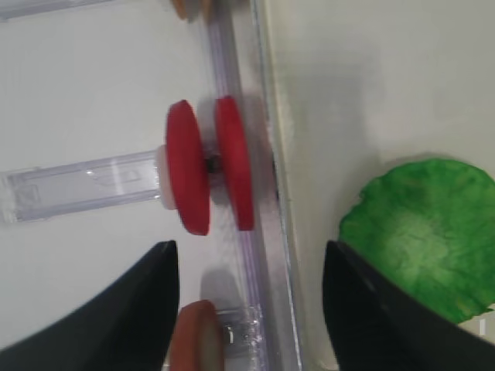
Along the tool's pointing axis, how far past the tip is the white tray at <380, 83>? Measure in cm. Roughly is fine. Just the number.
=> 16
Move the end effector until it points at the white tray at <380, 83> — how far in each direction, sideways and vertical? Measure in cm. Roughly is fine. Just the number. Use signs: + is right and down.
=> 9, -3
